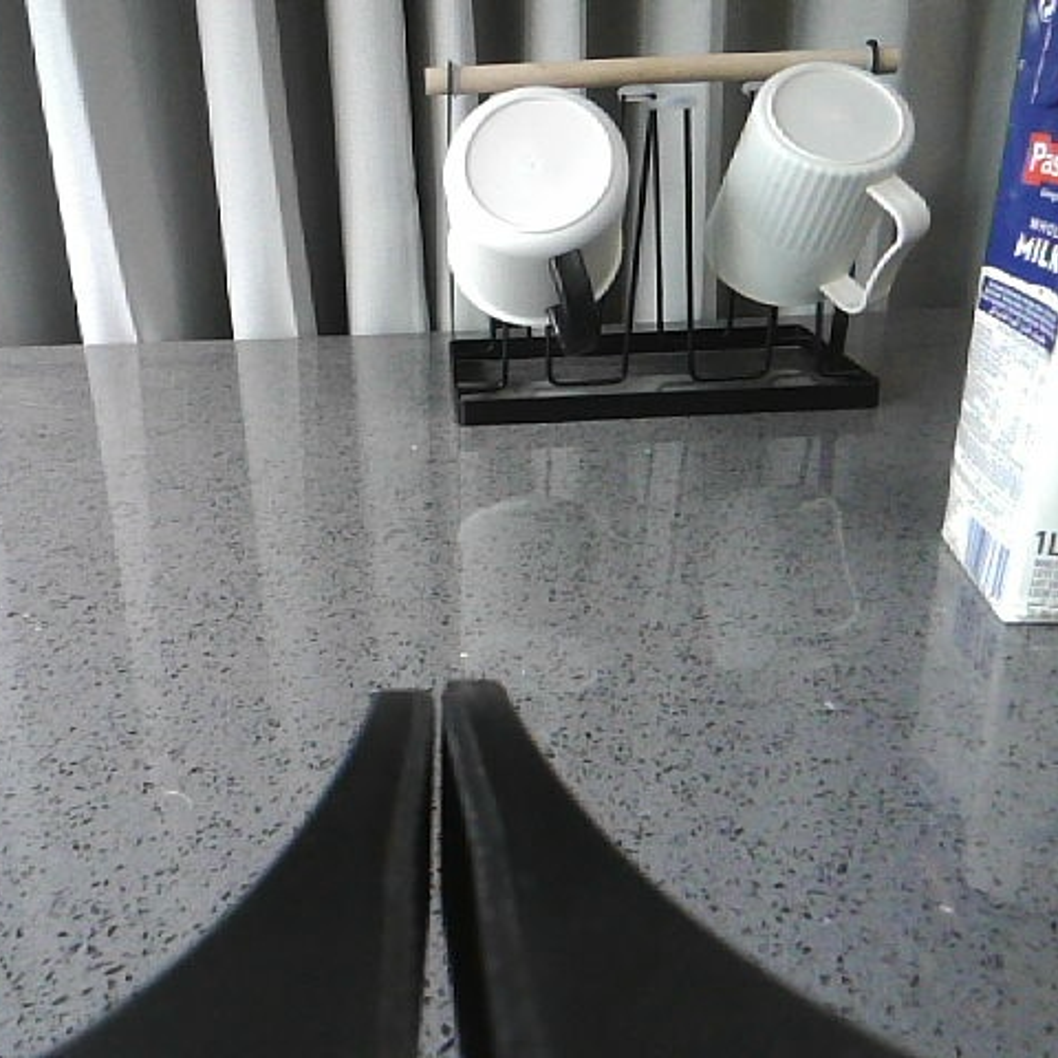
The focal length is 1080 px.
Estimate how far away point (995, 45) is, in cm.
74.1
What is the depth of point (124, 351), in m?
0.753
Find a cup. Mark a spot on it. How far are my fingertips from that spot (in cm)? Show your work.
Where the fingertips would meet: pixel (455, 793), depth ≈ 11.6 cm
Cup: pixel (825, 142), depth ≈ 50.9 cm
Ahead = object depth - fingertip depth = 50.9 - 11.6 = 39.3 cm
Right of the fingertips ≈ 17.0 cm
Down from the fingertips ≈ -19.2 cm
Total distance = √(ahead² + right² + down²) = √(39.3² + 17.0² + (-19.2)²) = 46.9 cm
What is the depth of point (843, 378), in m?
0.600
